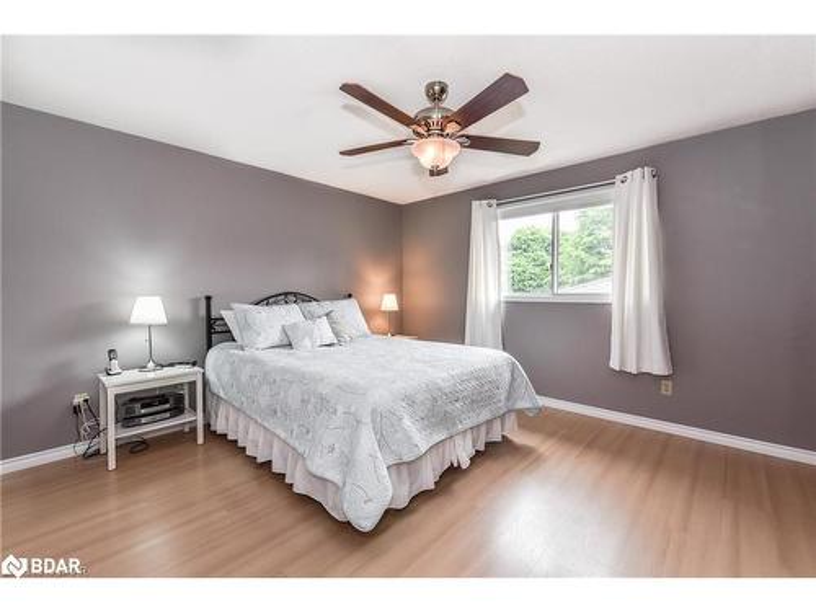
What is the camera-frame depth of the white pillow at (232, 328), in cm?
318.2
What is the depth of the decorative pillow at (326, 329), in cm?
322.9
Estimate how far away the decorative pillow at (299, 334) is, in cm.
309.2
